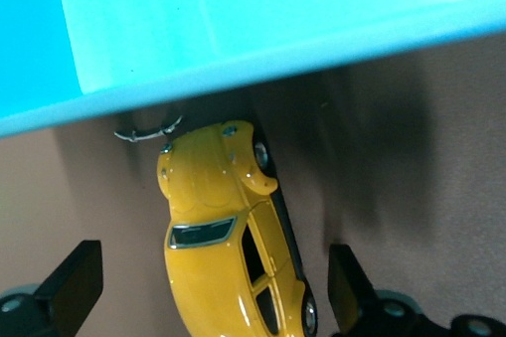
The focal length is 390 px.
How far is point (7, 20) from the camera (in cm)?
16.5
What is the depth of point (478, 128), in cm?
12.7
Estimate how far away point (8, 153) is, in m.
0.23
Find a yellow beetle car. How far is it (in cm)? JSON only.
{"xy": [243, 296], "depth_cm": 13.6}
